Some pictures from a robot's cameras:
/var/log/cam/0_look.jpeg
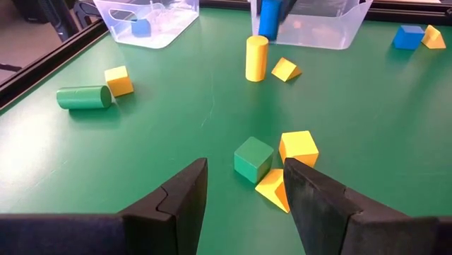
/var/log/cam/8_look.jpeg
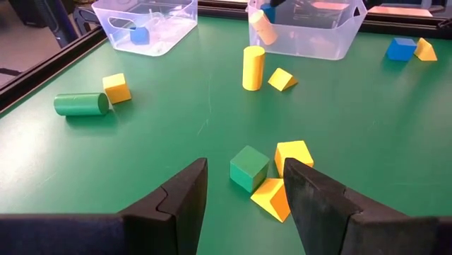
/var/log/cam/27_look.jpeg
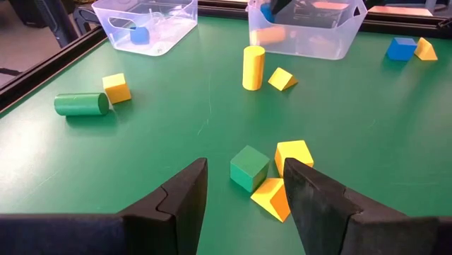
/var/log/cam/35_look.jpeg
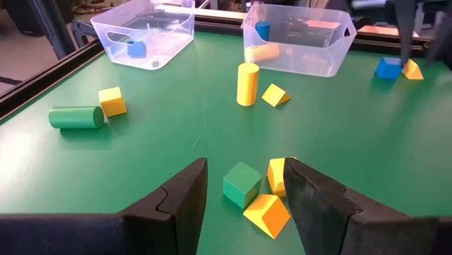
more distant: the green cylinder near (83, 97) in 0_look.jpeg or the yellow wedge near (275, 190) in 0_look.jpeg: the green cylinder
